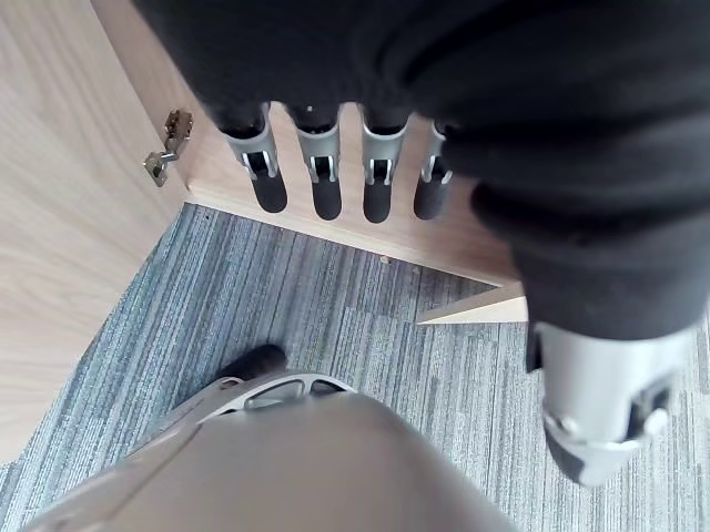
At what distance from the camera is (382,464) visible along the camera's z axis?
4.91 inches

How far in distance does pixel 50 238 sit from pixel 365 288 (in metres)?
0.44

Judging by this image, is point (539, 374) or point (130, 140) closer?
point (130, 140)

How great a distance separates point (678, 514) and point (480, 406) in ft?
1.60

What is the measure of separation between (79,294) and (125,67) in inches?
10.10

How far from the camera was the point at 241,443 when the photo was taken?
14.6 centimetres

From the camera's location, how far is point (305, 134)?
11.7cm

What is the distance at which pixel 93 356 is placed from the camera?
508 millimetres

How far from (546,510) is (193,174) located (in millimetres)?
844

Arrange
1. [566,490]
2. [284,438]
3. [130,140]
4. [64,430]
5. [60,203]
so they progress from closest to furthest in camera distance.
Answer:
[284,438] < [60,203] < [130,140] < [64,430] < [566,490]

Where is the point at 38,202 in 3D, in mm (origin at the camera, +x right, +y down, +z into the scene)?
(-279, -64, 286)

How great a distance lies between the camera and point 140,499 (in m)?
0.11

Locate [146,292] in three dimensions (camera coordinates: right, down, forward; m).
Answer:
(-0.352, 0.025, 0.544)

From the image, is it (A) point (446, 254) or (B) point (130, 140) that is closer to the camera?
(B) point (130, 140)

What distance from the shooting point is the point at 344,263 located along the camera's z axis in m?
0.63

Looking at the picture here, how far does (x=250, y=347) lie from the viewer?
0.56 meters

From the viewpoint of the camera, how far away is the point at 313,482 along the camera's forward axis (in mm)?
117

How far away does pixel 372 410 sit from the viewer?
7.03 inches

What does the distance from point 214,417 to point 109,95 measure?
0.31m

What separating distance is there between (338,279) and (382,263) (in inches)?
3.63

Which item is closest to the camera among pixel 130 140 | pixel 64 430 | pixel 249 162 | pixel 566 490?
pixel 249 162

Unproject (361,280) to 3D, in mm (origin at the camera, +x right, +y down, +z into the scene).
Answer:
(-7, 8, 632)

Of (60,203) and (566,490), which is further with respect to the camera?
(566,490)
